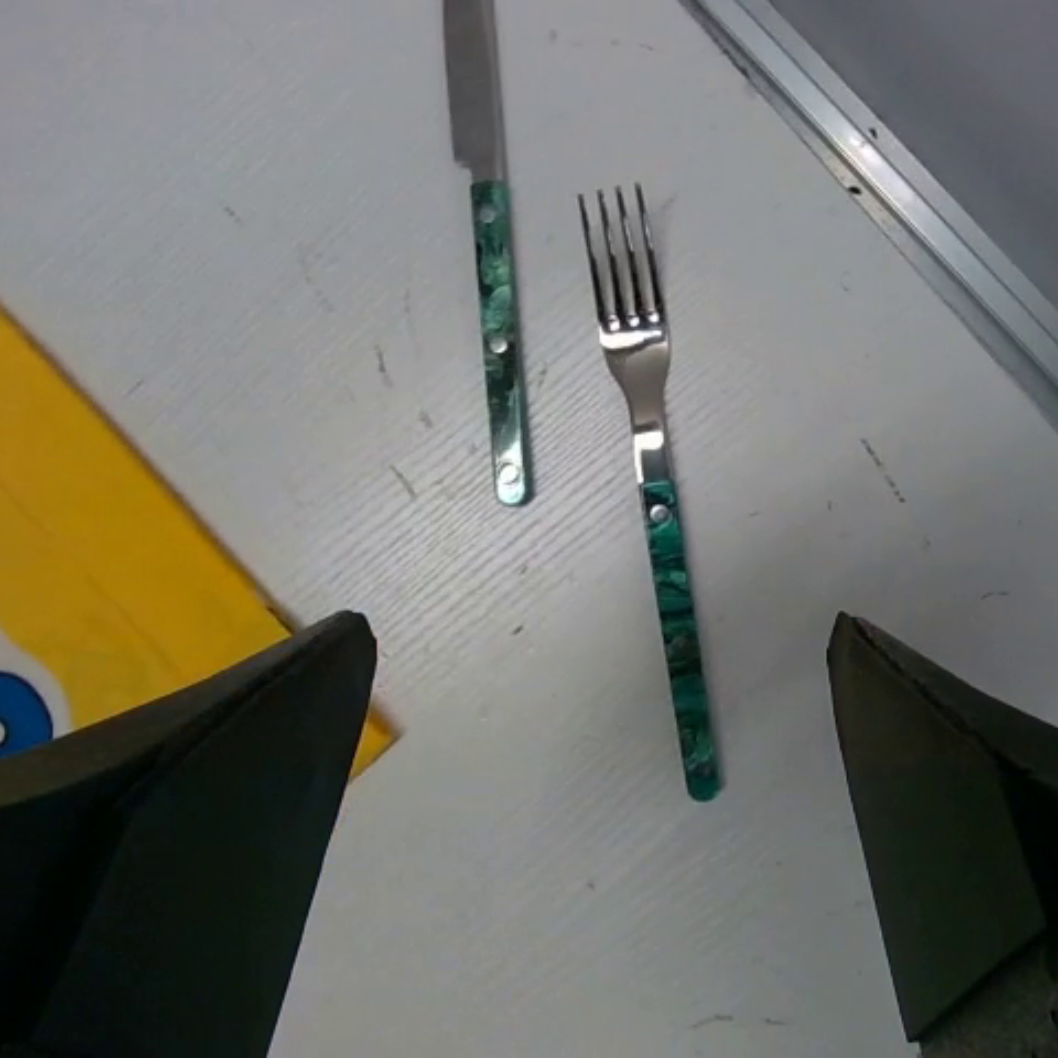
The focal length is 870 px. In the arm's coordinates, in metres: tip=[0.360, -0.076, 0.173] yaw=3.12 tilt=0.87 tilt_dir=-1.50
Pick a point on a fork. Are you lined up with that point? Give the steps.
Fork: pixel (631, 318)
Spot straight below the gripper: (663, 580)
Offset right in the picture: about -0.012 m
Offset up in the picture: about 0.094 m
Picture right, in the arm's axes = (cos(yaw), sin(yaw)) = (cos(3.12), sin(3.12)) = (-1.000, 0.022)
Picture up, in the arm's axes = (-sin(yaw), cos(yaw)) = (-0.022, -1.000)
Move = offset right * picture right + offset up * picture up = -0.012 * (-1.000, 0.022) + 0.094 * (-0.022, -1.000) = (0.010, -0.094) m
Goal = tip + move = (0.360, -0.076) + (0.010, -0.094) = (0.370, -0.170) m
Distance to move = sqrt(0.010^2 + (-0.094)^2) = 0.095 m
Lined up (within 0.02 m)? 0.095 >= 0.02, so no
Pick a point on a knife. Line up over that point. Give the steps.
Knife: pixel (470, 120)
Spot straight below the gripper: (663, 580)
Offset right in the picture: about -0.072 m
Offset up in the picture: about 0.165 m
Picture right, in the arm's axes = (cos(yaw), sin(yaw)) = (cos(3.12), sin(3.12)) = (-1.000, 0.022)
Picture up, in the arm's axes = (-sin(yaw), cos(yaw)) = (-0.022, -1.000)
Move = offset right * picture right + offset up * picture up = -0.072 * (-1.000, 0.022) + 0.165 * (-0.022, -1.000) = (0.068, -0.167) m
Goal = tip + move = (0.360, -0.076) + (0.068, -0.167) = (0.428, -0.243) m
Distance to move = sqrt(0.068^2 + (-0.167)^2) = 0.180 m
Already lined up (within 0.02 m)? 0.180 >= 0.02, so no
